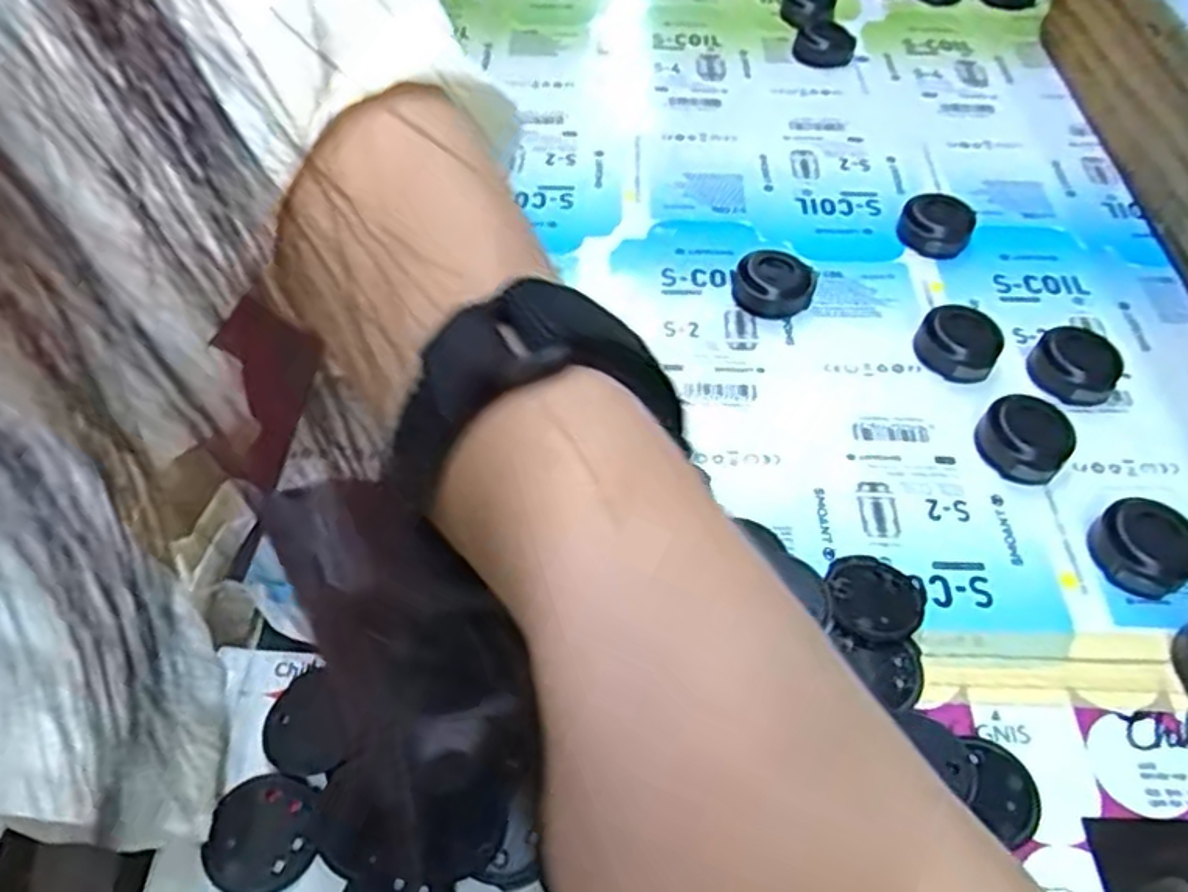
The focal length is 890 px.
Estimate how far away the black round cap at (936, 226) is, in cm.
37.5
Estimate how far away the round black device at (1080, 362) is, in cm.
32.8
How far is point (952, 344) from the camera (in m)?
0.328
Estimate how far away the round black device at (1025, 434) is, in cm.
30.4
